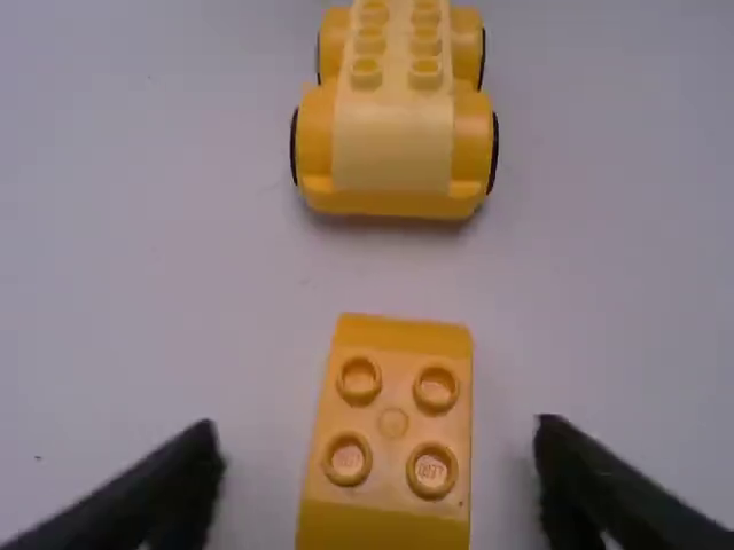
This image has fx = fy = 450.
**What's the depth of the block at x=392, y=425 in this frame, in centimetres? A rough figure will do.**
Estimated at 9cm.

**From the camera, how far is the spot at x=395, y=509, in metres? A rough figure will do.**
The camera is 0.08m from the spot at x=395, y=509.

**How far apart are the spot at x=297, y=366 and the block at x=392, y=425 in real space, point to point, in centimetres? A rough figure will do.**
Roughly 4cm in a straight line.

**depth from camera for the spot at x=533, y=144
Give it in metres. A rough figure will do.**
About 0.16m from the camera.

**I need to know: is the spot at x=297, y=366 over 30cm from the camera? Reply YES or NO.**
NO

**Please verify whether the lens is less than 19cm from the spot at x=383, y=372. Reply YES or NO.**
YES

